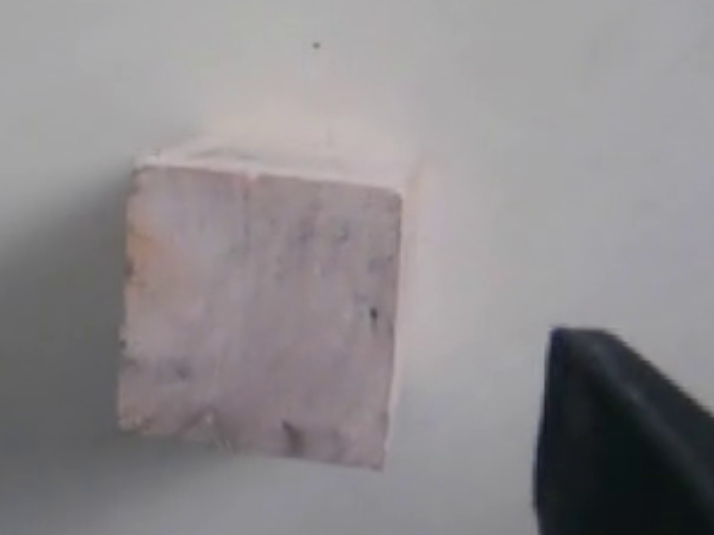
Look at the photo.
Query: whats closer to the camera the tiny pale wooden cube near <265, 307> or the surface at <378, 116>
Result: the tiny pale wooden cube near <265, 307>
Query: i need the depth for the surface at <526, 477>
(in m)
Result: 0.202m
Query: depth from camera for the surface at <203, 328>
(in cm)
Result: 15.8cm
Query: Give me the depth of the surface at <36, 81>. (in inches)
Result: 7.8in
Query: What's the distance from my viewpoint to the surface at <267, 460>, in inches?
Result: 8.1in
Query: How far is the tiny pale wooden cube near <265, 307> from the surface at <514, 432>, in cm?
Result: 6.2cm
